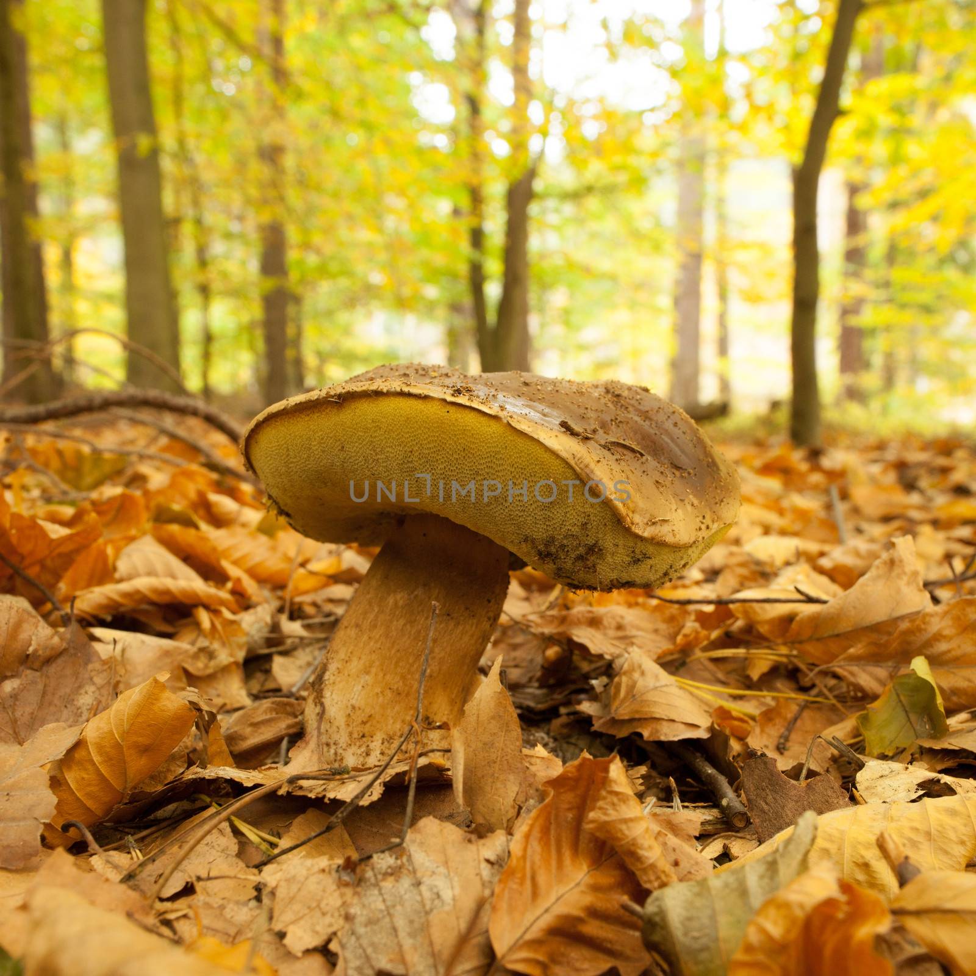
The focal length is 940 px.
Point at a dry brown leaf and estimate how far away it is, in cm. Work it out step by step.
Location: (488, 754)
Edges: (488, 829), (496, 659)
Size in the image = √((496 − 488)² + (829 − 659)²) = 170 px
Physical size ≈ 4.1 cm
Distance from the camera = focal length × physical size ÷ size in the image = 940 × 4.1 ÷ 170 = 22.7 cm
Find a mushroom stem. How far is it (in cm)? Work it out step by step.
Location: (398, 643)
Edges: (322, 766), (476, 534)
Size in the image = √((476 − 322)² + (766 − 534)²) = 278 px
Physical size ≈ 8.0 cm
Distance from the camera = focal length × physical size ÷ size in the image = 940 × 8.0 ÷ 278 = 27.1 cm
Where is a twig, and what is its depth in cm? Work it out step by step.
Location: (383, 768)
Edges: (263, 866), (438, 606)
Size in the image = √((438 − 263)² + (866 − 606)²) = 313 px
Physical size ≈ 7.2 cm
Distance from the camera = focal length × physical size ÷ size in the image = 940 × 7.2 ÷ 313 = 21.6 cm
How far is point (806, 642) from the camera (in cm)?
31.0
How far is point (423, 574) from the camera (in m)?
0.273
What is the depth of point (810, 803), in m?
0.225
